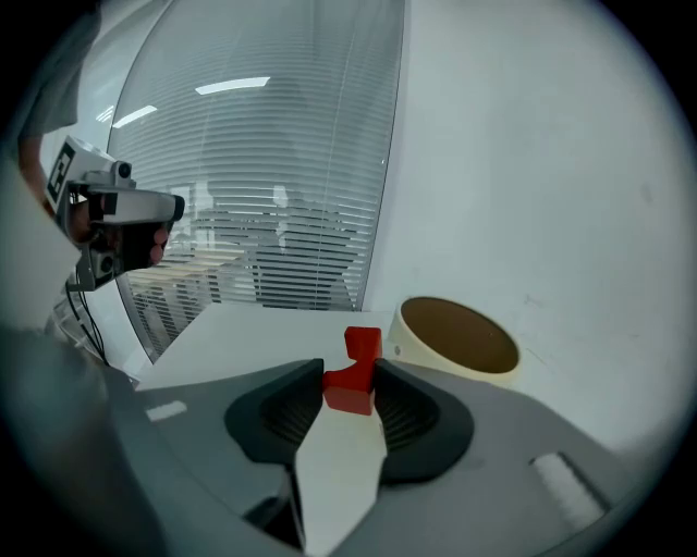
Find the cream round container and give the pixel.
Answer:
column 436, row 358
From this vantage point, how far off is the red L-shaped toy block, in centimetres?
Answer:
9.8 centimeters or so.
